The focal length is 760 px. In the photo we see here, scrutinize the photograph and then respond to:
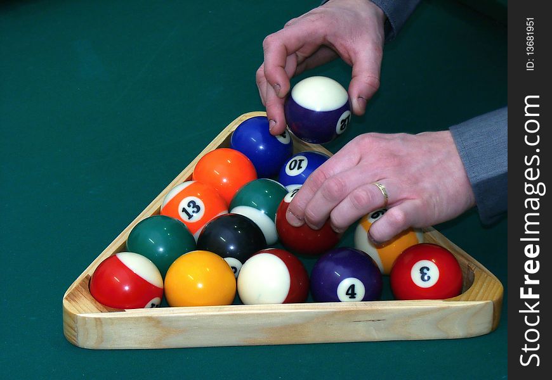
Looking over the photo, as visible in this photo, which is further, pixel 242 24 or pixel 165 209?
pixel 242 24

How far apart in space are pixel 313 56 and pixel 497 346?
3.56ft

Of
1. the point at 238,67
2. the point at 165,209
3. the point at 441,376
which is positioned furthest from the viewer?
the point at 238,67

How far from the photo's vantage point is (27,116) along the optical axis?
2703 mm

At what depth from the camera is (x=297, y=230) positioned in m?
2.13

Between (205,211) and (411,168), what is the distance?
69cm

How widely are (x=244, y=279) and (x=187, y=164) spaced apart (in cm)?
65

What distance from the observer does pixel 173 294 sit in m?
2.01

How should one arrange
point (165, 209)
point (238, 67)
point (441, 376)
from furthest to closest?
point (238, 67), point (165, 209), point (441, 376)

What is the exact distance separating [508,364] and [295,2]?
1924 mm

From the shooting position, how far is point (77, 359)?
6.18 feet

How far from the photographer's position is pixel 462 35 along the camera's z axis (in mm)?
3062

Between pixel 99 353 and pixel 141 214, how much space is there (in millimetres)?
492

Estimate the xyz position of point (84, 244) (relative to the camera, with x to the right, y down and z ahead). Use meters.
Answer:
(-0.56, 0.16, 2.23)

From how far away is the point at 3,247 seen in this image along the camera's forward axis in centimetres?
221

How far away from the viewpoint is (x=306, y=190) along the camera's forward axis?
6.51 feet

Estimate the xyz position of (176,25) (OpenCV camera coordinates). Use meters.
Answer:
(-0.41, -0.68, 3.13)

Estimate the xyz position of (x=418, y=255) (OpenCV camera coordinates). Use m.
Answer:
(0.39, 0.18, 2.07)

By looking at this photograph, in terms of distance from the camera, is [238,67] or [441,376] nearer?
[441,376]

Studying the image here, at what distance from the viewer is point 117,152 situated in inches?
100.0

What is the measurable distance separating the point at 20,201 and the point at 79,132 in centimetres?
37

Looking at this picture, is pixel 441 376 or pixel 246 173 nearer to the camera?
pixel 441 376

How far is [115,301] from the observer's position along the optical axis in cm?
196
